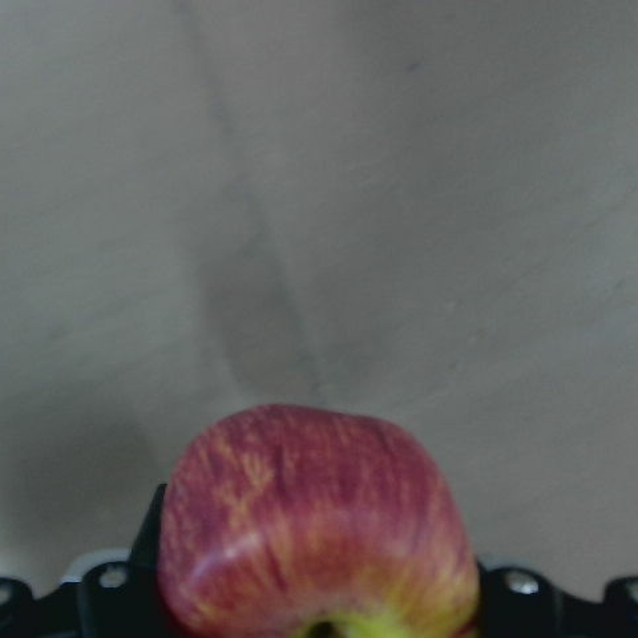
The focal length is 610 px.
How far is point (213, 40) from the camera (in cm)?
18.1
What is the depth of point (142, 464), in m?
0.20
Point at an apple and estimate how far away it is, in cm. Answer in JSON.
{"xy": [311, 524], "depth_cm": 9.8}
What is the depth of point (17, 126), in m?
0.18
